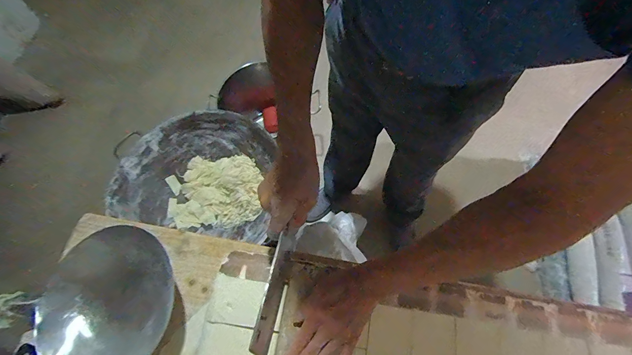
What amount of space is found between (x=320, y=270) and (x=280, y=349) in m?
0.128

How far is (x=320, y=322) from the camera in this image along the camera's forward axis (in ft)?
1.475

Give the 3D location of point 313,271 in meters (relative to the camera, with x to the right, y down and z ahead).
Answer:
(-0.004, 0.156, 0.499)

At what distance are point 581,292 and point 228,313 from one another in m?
1.219

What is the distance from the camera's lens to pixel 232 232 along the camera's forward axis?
36.87 inches

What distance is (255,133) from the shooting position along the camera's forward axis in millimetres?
994

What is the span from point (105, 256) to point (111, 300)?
0.074m

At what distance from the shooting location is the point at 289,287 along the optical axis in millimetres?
483

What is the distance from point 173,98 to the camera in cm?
100.3

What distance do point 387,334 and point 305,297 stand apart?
142mm

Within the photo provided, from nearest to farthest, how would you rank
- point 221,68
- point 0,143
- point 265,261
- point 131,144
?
point 265,261 < point 0,143 < point 131,144 < point 221,68

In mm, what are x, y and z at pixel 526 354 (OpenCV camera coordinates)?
(337, 284, 486)

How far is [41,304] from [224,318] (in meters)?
0.313

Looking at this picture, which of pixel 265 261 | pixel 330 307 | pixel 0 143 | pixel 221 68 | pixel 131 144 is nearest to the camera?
pixel 330 307

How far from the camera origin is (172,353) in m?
0.506

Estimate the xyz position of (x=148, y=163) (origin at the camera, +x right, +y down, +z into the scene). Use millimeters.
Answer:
(-522, -44, 944)

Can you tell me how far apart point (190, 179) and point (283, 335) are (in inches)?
27.20

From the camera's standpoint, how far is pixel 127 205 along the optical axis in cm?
88.4

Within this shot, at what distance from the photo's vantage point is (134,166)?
0.922 m

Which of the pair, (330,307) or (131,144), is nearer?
(330,307)

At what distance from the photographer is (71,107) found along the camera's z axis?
0.781m

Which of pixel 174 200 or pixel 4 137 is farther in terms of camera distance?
pixel 174 200
